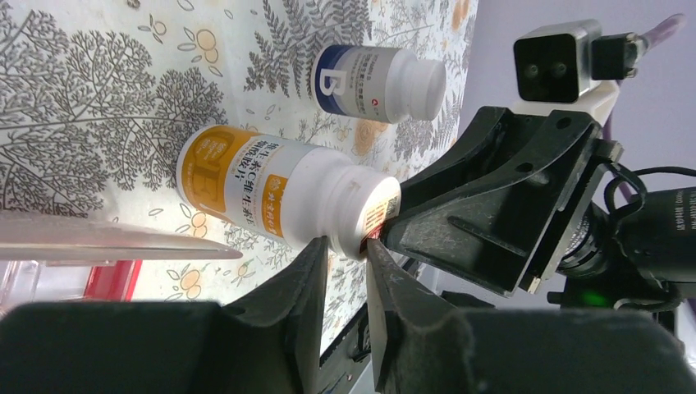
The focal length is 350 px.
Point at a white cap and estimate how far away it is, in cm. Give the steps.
Pixel: (428, 75)
Endpoints: (428, 60), (428, 120)
Span in the image = 120 - 60 = 60 px
Physical span ≈ 3.7 cm
Depth = focal length · physical span / span in the image = 350 · 3.7 / 60 = 21.6 cm
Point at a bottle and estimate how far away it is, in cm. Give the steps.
Pixel: (283, 186)
Endpoints: (274, 240), (299, 142)
Span in the image = √((299 - 274)² + (240 - 142)²) = 101 px
Physical span ≈ 4.6 cm
Depth = focal length · physical span / span in the image = 350 · 4.6 / 101 = 15.9 cm
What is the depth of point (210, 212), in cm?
18.3
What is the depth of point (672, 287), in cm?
23.1
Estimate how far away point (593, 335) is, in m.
0.032
